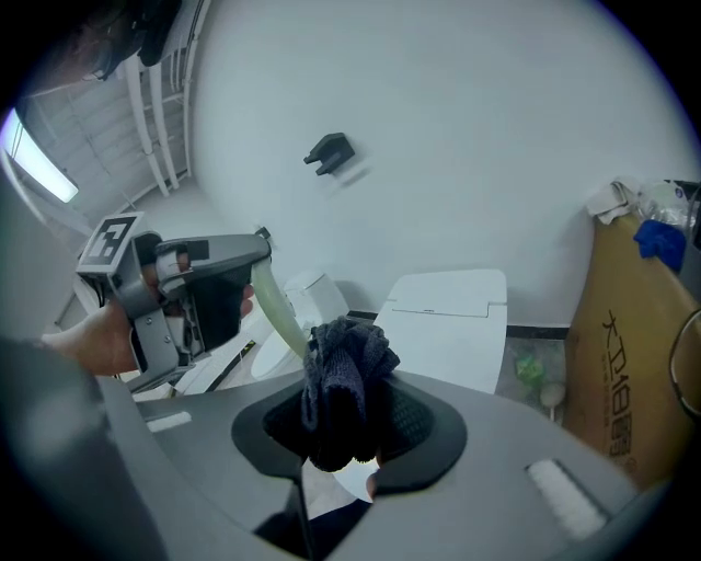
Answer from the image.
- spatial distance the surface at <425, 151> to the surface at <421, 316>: 52 cm
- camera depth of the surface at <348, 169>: 60 cm
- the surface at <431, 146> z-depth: 39 cm
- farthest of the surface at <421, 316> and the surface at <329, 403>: The surface at <421, 316>
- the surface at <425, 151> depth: 41 cm
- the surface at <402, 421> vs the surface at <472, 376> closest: The surface at <402, 421>
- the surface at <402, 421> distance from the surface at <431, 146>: 63 cm
